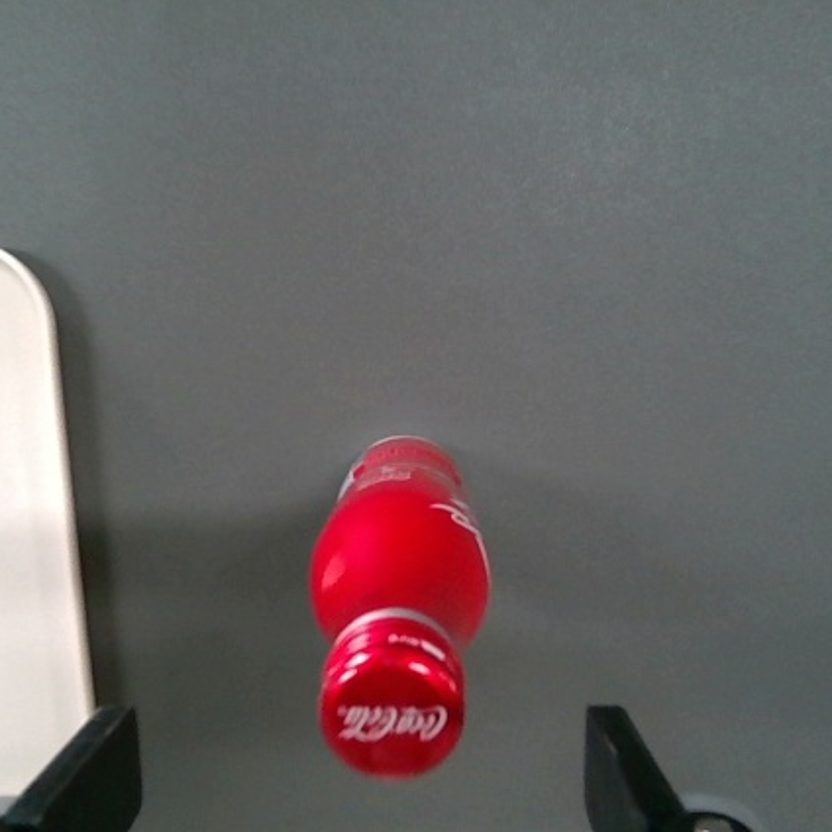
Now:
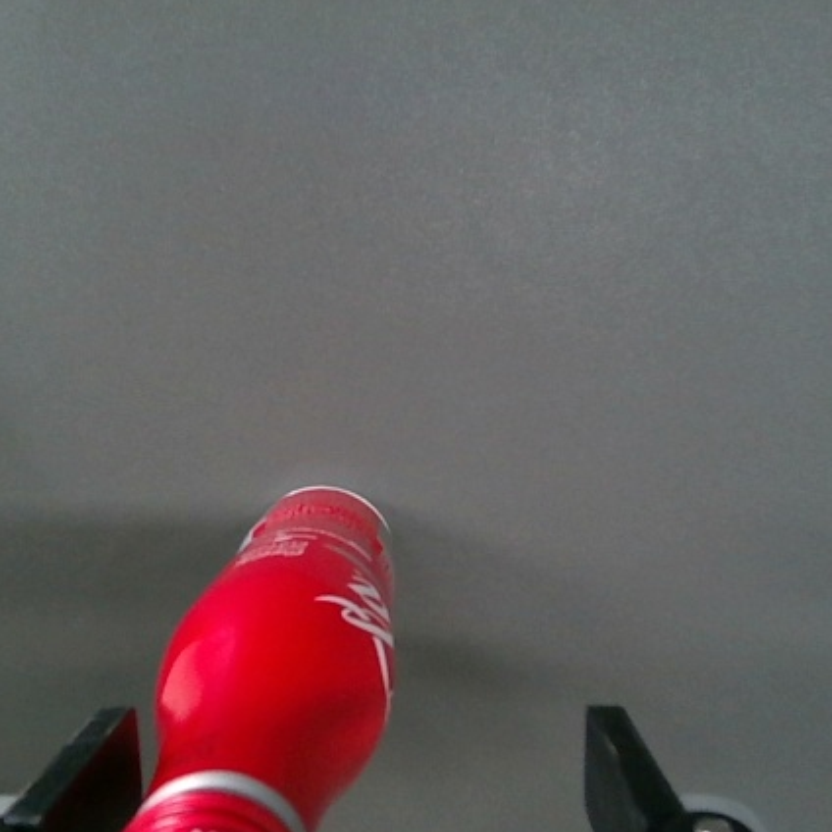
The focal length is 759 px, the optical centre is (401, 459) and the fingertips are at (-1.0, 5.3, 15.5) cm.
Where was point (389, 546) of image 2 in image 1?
[465, 484]
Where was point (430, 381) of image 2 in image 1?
[492, 341]
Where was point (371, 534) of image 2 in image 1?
[455, 470]
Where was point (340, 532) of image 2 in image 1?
[434, 466]
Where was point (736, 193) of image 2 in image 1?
[750, 165]
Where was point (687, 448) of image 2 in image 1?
[716, 389]
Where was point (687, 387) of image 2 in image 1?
[714, 336]
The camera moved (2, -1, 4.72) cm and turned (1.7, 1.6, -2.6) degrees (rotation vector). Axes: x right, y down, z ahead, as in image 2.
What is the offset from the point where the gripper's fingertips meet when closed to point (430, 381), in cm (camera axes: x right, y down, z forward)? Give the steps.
Match in image 1: (492, 341)
Lens distortion: small
With the camera's turn undone = (492, 341) rotated by (-1.7, -1.6, 2.6) degrees = (475, 368)
Parallax in x = 475 - 430 = 45 px
Pixels from centre = 475 - 401 = 74 px
Depth = (focal length * move right - pixels from centre * move ahead) / parallax = (759 * 2 - 74 * 4.72) / 45 = (1518 - 349.28) / 45 = 1168.72 / 45 = 26.0 cm
Right of the camera = (x - centre x) * depth / focal length = (430 - 401) * 26.0 / 759 = 1.0 cm
Down from the camera = (y - centre y) * depth / focal length = (381 - 459) * 26.0 / 759 = -2.7 cm
Offset = (right, down, depth) - fingertips = (1.0, -2.7, 26.0) - (-1.0, 5.3, 15.5) = (2.0, -8.0, 10.5) cm
Between the fingers? no
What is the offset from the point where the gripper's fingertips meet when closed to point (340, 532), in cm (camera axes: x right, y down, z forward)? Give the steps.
Match in image 1: (434, 466)
Lens distortion: small
With the camera's turn undone = (434, 466) rotated by (-1.7, -1.6, 2.6) degrees = (412, 490)
Parallax in x = 412 - 340 = 72 px
Pixels from centre = 412 - 401 = 11 px
Depth = (focal length * move right - pixels from centre * move ahead) / parallax = (759 * 2 - 11 * 4.72) / 72 = (1518 - 51.92) / 72 = 1466.08 / 72 = 20.4 cm
Right of the camera = (x - centre x) * depth / focal length = (340 - 401) * 20.4 / 759 = -1.6 cm
Down from the camera = (y - centre y) * depth / focal length = (532 - 459) * 20.4 / 759 = 2.0 cm
Offset = (right, down, depth) - fingertips = (-1.6, 2.0, 20.4) - (-1.0, 5.3, 15.5) = (-0.6, -3.3, 4.9) cm
Between the fingers? no
